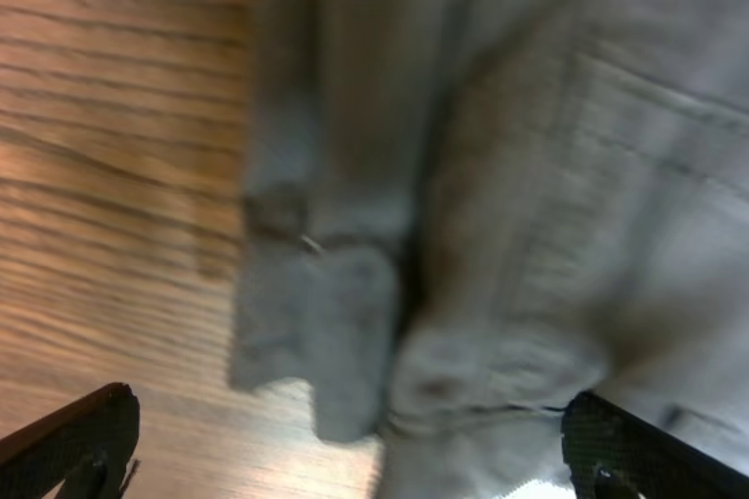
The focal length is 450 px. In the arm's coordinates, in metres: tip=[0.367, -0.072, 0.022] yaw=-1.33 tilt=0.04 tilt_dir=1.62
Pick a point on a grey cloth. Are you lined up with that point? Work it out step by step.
Grey cloth: at (520, 186)
Going straight down, the gripper lands at: (354, 332)
Offset right in the picture ≈ 0.037 m
Offset up in the picture ≈ 0.041 m
Picture right, in the arm's axes = (cos(yaw), sin(yaw)) = (cos(-1.33), sin(-1.33)) = (0.238, -0.971)
Picture up, in the arm's axes = (-sin(yaw), cos(yaw)) = (0.971, 0.238)
Move = offset right * picture right + offset up * picture up = 0.037 * (0.238, -0.971) + 0.041 * (0.971, 0.238) = (0.049, -0.026) m
Goal = tip + move = (0.367, -0.072) + (0.049, -0.026) = (0.416, -0.098) m
Distance to move = sqrt(0.049^2 + (-0.026)^2) = 0.055 m
Lined up (within 0.02 m)? 0.055 >= 0.02, so no
